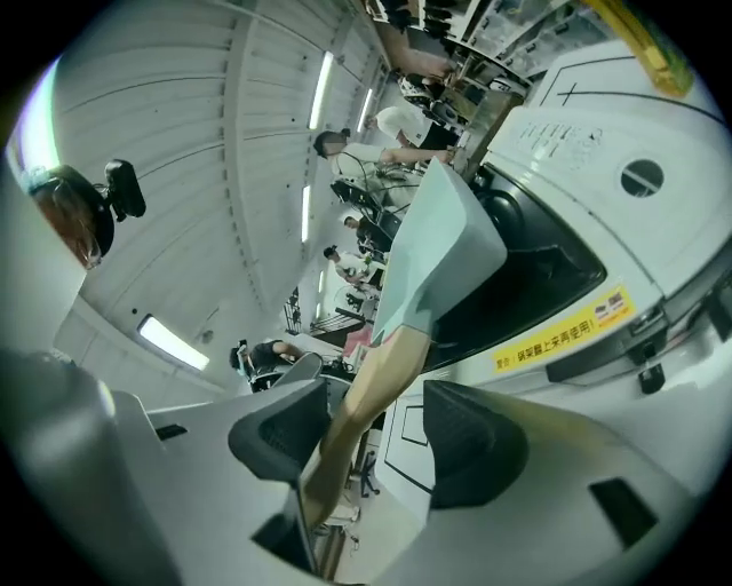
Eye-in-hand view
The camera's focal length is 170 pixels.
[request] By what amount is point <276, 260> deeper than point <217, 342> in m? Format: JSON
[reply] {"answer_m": 1.24}
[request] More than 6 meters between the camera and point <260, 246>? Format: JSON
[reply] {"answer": false}
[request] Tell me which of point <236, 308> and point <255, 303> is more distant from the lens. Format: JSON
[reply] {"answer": "point <255, 303>"}
